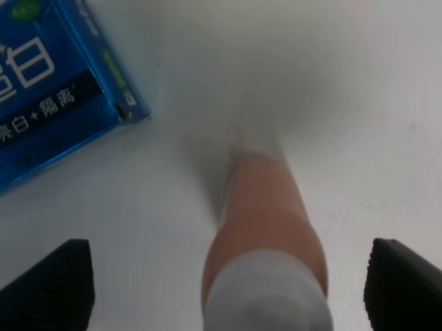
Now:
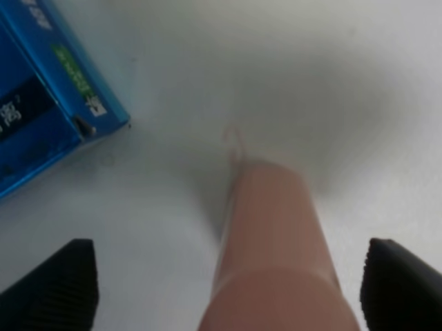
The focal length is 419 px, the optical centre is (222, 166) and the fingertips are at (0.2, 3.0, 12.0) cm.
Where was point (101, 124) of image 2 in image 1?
[133, 111]
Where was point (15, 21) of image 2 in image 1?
[77, 28]
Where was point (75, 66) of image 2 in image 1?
[115, 66]
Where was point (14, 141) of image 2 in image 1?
[67, 119]
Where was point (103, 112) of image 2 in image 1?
[134, 103]
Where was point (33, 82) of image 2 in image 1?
[86, 74]
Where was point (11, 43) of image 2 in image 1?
[73, 44]
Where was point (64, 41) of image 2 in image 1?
[107, 46]
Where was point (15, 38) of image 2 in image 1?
[76, 41]
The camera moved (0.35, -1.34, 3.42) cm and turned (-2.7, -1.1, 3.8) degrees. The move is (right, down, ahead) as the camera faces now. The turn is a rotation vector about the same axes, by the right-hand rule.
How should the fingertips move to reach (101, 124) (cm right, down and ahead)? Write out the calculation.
Same point in image 1: (133, 111)
Lens distortion: small
Corrected for the turn = (133, 111) rotated by (2.7, 1.1, -3.8) degrees = (137, 97)
Disparity in x = 137 - 101 = 36 px
Pixels from centre = 137 - 222 = -85 px
Depth = (focal length * move right - pixels from centre * move ahead) / disparity = (419 * 0.35 - (-85) * 3.42) / 36 = (146.65 - (-290.7)) / 36 = 437.35 / 36 = 12.1 cm
Right of the camera = (x - centre x) * depth / focal length = (101 - 222) * 12.1 / 419 = -3.5 cm
Down from the camera = (y - centre y) * depth / focal length = (124 - 166) * 12.1 / 419 = -1.2 cm
Offset = (right, down, depth) - fingertips = (-3.5, -1.2, 12.1) - (0.2, 3.0, 12.0) = (-3.7, -4.2, 0.1) cm
If I closed now, would that point be between the fingertips? no
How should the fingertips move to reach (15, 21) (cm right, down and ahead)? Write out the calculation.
Same point in image 1: (77, 28)
Lens distortion: small
Corrected for the turn = (77, 28) rotated by (2.7, 1.1, -3.8) degrees = (74, 17)
Disparity in x = 74 - 15 = 59 px
Pixels from centre = 74 - 222 = -148 px
Depth = (focal length * move right - pixels from centre * move ahead) / disparity = (419 * 0.35 - (-148) * 3.42) / 59 = (146.65 - (-506.16)) / 59 = 652.81 / 59 = 11.1 cm
Right of the camera = (x - centre x) * depth / focal length = (15 - 222) * 11.1 / 419 = -5.5 cm
Down from the camera = (y - centre y) * depth / focal length = (21 - 166) * 11.1 / 419 = -3.8 cm
Offset = (right, down, depth) - fingertips = (-5.5, -3.8, 11.1) - (0.2, 3.0, 12.0) = (-5.7, -6.8, -0.9) cm
If I closed now, would that point be between the fingertips? no
